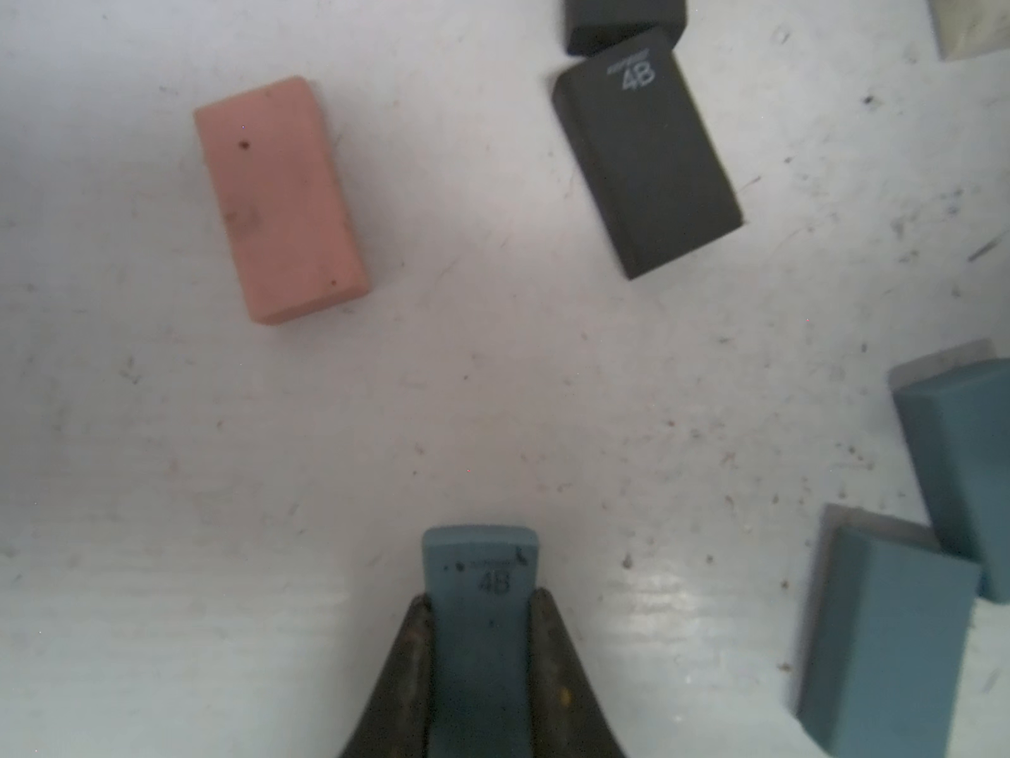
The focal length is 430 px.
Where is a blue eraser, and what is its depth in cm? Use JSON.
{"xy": [877, 702], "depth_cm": 8.6}
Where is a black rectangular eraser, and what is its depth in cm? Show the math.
Pixel: (624, 106)
Edges: (602, 53), (687, 251)
Size in pixels = √((687 − 602)² + (251 − 53)²) = 215 px
Physical size ≈ 4.3 cm
Depth = focal length × physical size ÷ size in pixels = 430 × 4.3 ÷ 215 = 8.6 cm
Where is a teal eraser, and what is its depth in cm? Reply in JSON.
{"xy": [481, 562], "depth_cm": 9.0}
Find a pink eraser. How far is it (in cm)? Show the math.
Pixel: (262, 133)
Edges: (223, 217), (339, 185)
Size in pixels = √((339 − 223)² + (217 − 185)²) = 120 px
Physical size ≈ 2.5 cm
Depth = focal length × physical size ÷ size in pixels = 430 × 2.5 ÷ 120 = 9.0 cm
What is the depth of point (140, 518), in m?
0.097
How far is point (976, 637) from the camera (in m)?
0.095
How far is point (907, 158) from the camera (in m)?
0.096
